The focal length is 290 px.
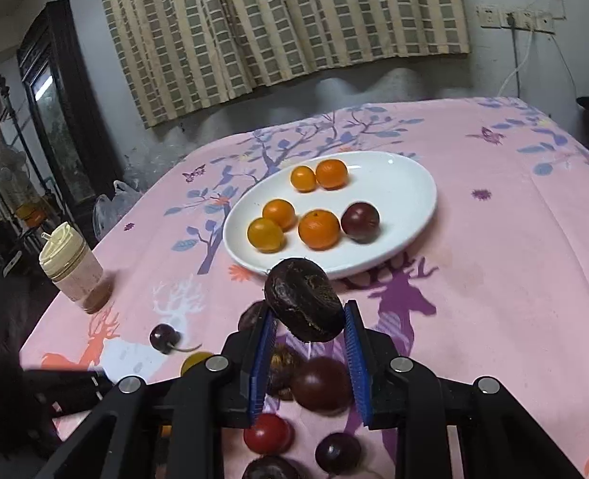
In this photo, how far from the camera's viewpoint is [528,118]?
0.397 m

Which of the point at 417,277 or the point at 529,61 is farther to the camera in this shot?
the point at 529,61

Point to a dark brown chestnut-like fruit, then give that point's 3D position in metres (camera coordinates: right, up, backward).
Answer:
[303, 298], at (0.003, -0.022, -0.105)

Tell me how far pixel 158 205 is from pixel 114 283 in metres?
0.218

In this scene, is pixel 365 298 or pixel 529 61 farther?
pixel 529 61

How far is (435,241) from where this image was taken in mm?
269

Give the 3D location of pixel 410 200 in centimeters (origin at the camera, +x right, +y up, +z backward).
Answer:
(13.4, 4.5, -32.1)

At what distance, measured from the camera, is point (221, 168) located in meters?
0.602

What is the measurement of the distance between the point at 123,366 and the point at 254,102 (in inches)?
43.59

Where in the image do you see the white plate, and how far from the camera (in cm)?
[408, 196], 32.8 cm

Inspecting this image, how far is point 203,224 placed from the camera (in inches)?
17.46

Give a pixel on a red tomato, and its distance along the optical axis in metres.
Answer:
[266,433], 0.158 metres

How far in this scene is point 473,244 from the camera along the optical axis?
245mm

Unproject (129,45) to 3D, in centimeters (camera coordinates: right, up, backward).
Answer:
(-77.8, 88.7, -97.8)

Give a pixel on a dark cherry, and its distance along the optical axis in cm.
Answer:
[163,338], 25.9 cm

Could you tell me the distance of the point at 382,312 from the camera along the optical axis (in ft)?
0.755

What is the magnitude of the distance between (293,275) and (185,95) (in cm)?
126.5

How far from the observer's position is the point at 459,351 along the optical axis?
177mm

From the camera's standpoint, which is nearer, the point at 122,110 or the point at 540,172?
the point at 540,172

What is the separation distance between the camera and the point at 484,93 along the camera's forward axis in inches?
32.84

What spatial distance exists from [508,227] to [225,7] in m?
1.048

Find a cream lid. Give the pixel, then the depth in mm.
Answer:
[72,267], 318 mm

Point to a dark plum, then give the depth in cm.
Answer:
(360, 221), 28.1 cm
